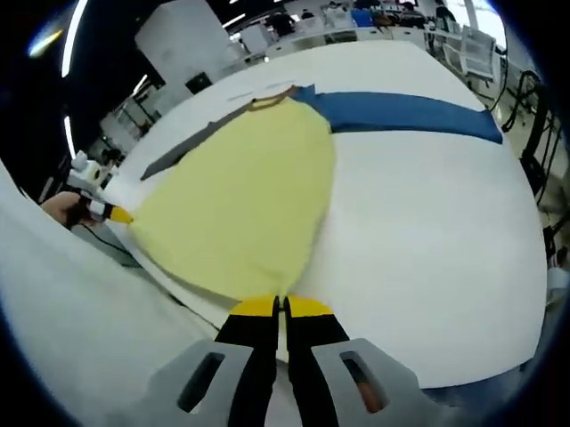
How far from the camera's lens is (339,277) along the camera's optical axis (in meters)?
0.138

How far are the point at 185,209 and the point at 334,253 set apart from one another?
0.232 metres

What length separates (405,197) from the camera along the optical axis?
0.487ft

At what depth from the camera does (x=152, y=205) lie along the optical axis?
33.9 cm

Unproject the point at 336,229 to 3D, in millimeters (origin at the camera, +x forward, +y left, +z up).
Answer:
(163, -48, -14)

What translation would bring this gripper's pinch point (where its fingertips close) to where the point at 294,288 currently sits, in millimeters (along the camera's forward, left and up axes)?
(20, 1, -6)

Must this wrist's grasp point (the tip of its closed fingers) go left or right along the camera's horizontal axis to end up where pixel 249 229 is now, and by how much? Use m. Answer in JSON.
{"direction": "left", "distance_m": 0.045}

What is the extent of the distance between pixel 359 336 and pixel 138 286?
32.8 cm

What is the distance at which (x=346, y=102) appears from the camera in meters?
0.269

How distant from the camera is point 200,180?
303 millimetres

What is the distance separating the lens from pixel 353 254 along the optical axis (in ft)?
0.472

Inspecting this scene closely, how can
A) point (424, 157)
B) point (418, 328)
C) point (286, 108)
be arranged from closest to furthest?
1. point (418, 328)
2. point (424, 157)
3. point (286, 108)

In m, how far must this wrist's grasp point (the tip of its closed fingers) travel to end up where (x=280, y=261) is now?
0.036

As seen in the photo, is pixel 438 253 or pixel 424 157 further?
pixel 424 157

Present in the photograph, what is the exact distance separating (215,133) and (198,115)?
1.188 feet

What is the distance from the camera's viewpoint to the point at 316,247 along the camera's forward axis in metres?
0.160

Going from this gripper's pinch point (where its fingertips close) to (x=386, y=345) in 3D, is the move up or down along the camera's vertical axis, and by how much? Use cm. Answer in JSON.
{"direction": "down", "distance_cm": 3.8}

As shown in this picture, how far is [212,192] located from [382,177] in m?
0.224

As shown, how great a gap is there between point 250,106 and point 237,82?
0.509 m

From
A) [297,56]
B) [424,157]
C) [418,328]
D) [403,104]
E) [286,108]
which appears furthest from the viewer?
[297,56]

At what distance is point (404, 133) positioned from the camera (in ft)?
0.615

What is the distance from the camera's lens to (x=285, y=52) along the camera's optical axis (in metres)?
1.686

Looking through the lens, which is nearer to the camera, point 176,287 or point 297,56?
point 176,287

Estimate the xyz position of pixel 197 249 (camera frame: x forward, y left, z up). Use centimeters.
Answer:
(20.9, 10.2, -4.3)

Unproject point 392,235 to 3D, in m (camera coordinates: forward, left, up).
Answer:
(0.137, -0.091, -0.018)

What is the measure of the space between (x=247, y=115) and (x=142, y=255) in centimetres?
37.1

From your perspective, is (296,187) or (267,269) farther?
(296,187)
